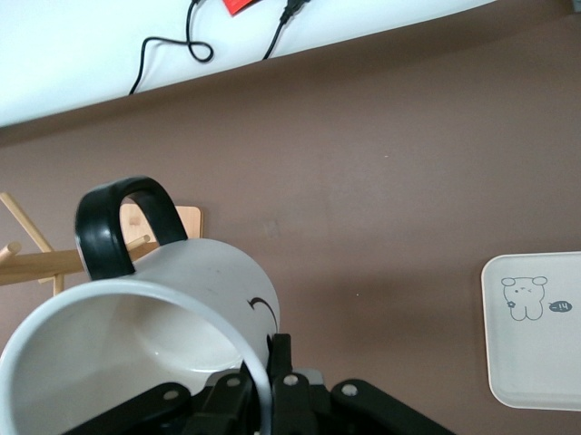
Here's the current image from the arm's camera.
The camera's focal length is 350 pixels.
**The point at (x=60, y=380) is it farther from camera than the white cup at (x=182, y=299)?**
Yes.

